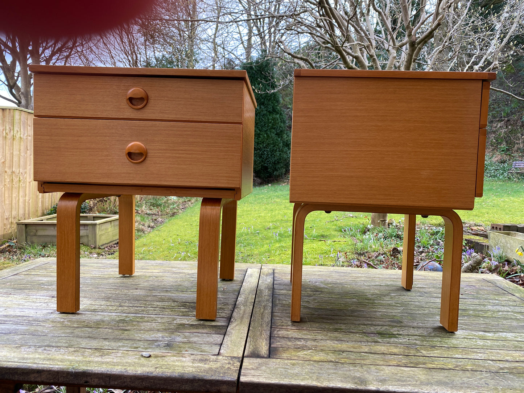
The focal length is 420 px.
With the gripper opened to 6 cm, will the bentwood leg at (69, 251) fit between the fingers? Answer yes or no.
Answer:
yes
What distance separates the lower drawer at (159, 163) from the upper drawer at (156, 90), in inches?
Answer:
about 5.9 in
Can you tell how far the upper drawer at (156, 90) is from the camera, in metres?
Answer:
about 0.859 m
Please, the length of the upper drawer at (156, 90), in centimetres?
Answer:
about 42.4 cm
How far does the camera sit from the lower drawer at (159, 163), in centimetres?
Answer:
about 86.7 cm
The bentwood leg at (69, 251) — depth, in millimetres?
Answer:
about 876 mm
